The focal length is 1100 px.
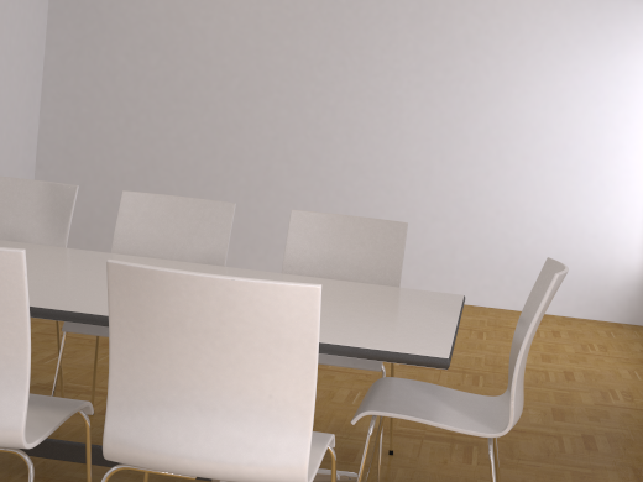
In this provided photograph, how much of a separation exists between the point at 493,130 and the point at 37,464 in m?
5.49

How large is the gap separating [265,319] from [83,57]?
713 cm

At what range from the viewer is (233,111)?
350 inches

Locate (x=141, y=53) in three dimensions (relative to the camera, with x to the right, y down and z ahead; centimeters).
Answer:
(-146, -152, 897)

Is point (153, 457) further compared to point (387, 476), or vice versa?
point (387, 476)

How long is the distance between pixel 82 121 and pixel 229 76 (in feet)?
4.23

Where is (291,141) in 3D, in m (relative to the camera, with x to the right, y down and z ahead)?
(-0.24, -0.80, 8.83)

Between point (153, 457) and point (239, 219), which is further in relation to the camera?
point (239, 219)

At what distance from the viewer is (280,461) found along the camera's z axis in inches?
96.1

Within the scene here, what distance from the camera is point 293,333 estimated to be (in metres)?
2.37

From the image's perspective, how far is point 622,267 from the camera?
8.48m

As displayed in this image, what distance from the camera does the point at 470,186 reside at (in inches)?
339

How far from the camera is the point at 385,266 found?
431 centimetres

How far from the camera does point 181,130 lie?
8.96m

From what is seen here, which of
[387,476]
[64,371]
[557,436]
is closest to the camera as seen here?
[387,476]

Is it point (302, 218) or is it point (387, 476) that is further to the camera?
point (302, 218)

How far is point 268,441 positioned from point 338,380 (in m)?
3.19

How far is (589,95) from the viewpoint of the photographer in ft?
27.6

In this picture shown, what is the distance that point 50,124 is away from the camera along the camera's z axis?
9136mm

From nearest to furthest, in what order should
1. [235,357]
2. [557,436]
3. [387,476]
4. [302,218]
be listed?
[235,357] → [387,476] → [302,218] → [557,436]

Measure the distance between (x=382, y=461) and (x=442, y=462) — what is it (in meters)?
0.25

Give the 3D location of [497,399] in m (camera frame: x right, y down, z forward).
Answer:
(0.56, 0.51, 3.49)

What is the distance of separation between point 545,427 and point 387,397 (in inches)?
78.0
